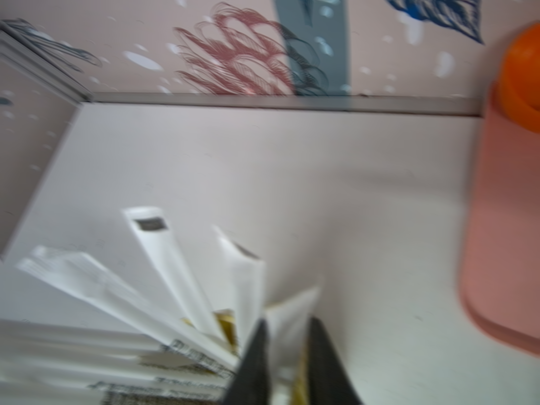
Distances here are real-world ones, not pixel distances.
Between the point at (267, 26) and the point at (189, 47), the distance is 143 millimetres.
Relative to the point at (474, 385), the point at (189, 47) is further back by 178 millimetres.
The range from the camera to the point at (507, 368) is 182 millimetres.
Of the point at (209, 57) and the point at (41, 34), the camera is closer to the point at (209, 57).
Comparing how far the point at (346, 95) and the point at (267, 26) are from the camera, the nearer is the point at (267, 26).
